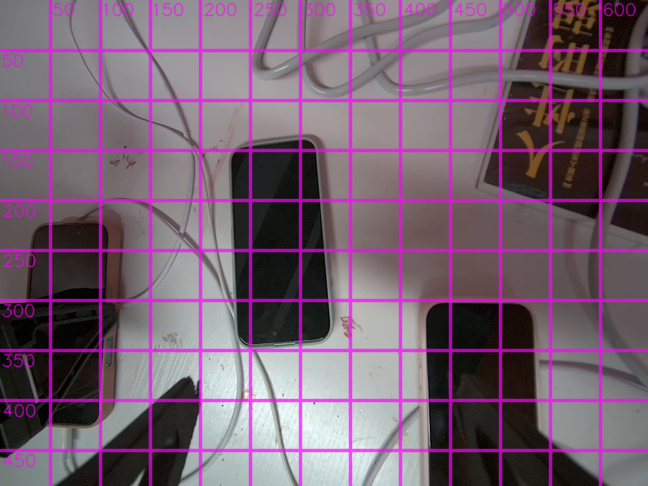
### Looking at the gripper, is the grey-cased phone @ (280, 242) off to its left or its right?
left

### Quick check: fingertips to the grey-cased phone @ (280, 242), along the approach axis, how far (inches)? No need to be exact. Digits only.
5

